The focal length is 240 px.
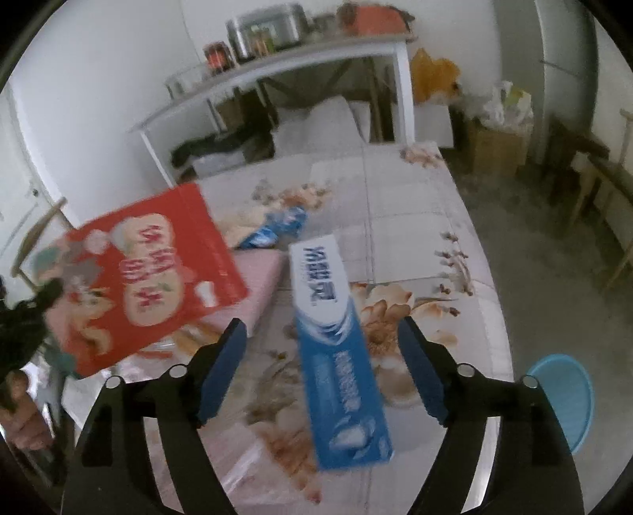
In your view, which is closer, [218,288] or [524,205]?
[218,288]

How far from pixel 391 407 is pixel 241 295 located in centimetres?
15.8

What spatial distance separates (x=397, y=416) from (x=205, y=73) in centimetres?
136.2

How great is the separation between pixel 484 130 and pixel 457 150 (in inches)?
14.09

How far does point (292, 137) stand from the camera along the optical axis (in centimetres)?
107.8

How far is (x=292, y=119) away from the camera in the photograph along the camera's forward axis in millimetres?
1121

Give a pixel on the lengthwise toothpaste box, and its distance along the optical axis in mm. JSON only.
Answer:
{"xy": [336, 349], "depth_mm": 157}

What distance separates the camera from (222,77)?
549mm

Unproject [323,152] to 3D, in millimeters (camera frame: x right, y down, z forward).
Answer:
(0, -222, 471)

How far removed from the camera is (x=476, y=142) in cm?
95.4

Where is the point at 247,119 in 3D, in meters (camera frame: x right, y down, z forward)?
(-0.516, -0.960, 1.409)

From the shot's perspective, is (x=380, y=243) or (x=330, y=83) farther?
(x=330, y=83)

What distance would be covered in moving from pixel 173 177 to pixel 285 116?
2.218 ft

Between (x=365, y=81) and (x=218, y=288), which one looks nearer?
(x=218, y=288)

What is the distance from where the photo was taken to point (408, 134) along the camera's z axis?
0.633 meters

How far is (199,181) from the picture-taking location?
22.10 inches

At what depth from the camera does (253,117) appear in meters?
1.477

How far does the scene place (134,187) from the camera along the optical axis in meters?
1.233
